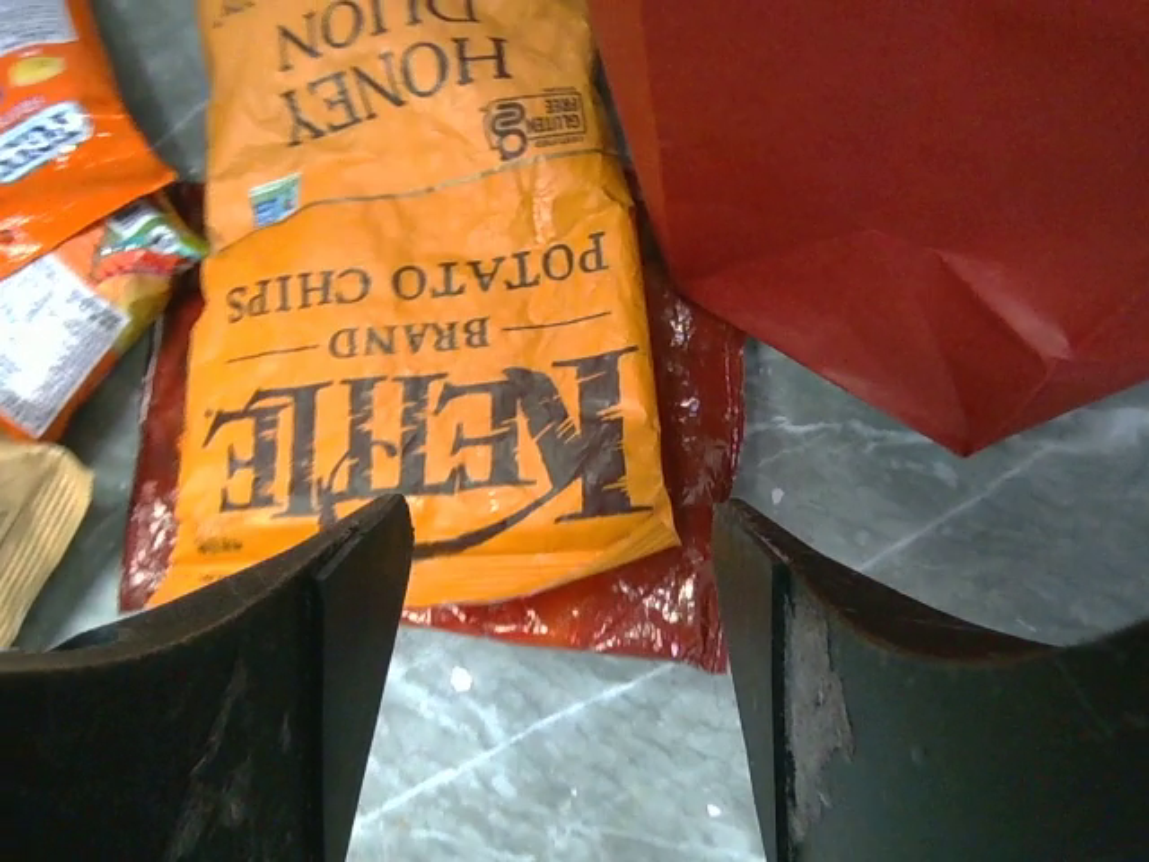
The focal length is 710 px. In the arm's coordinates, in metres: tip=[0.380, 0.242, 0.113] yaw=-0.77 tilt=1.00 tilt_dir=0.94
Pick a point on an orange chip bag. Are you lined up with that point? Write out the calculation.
Orange chip bag: at (437, 345)
Going straight down, the gripper lands at: (622, 503)
Error right in the image ≈ -0.061 m
Error up in the image ≈ 0.050 m
Image right, in the arm's axes = (cos(yaw), sin(yaw)) = (cos(-0.77), sin(-0.77)) = (0.718, -0.696)
Image up, in the arm's axes = (-sin(yaw), cos(yaw)) = (0.696, 0.718)
Move = error right × image right + error up × image up = -0.061 × (0.718, -0.696) + 0.050 × (0.696, 0.718) = (-0.009, 0.078) m
Goal = tip + move = (0.380, 0.242) + (-0.009, 0.078) = (0.371, 0.320) m
Length of the move = √((-0.009)² + 0.078²) = 0.079 m
Lined up (within 0.02 m)? 0.079 ≥ 0.02, so no
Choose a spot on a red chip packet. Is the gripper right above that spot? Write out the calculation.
Red chip packet: at (652, 609)
Going straight down, the gripper lands at: (622, 503)
Error right in the image ≈ 0.006 m
Error up in the image ≈ -0.035 m
Image right, in the arm's axes = (cos(yaw), sin(yaw)) = (cos(-0.77), sin(-0.77)) = (0.718, -0.696)
Image up, in the arm's axes = (-sin(yaw), cos(yaw)) = (0.696, 0.718)
Move = error right × image right + error up × image up = 0.006 × (0.718, -0.696) + (-0.035) × (0.696, 0.718) = (-0.020, -0.029) m
Goal = tip + move = (0.380, 0.242) + (-0.020, -0.029) = (0.360, 0.213) m
Length of the move = √((-0.020)² + (-0.029)²) = 0.035 m
Lined up (within 0.02 m)? 0.035 ≥ 0.02, so no
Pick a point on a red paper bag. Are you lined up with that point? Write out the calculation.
Red paper bag: at (900, 189)
Going straight down, the gripper lands at: (622, 503)
Error right in the image ≈ 0.068 m
Error up in the image ≈ 0.063 m
Image right, in the arm's axes = (cos(yaw), sin(yaw)) = (cos(-0.77), sin(-0.77)) = (0.718, -0.696)
Image up, in the arm's axes = (-sin(yaw), cos(yaw)) = (0.696, 0.718)
Move = error right × image right + error up × image up = 0.068 × (0.718, -0.696) + 0.063 × (0.696, 0.718) = (0.093, -0.002) m
Goal = tip + move = (0.380, 0.242) + (0.093, -0.002) = (0.473, 0.240) m
Length of the move = √(0.093² + (-0.002)²) = 0.093 m
Lined up (within 0.02 m)? 0.093 ≥ 0.02, so no
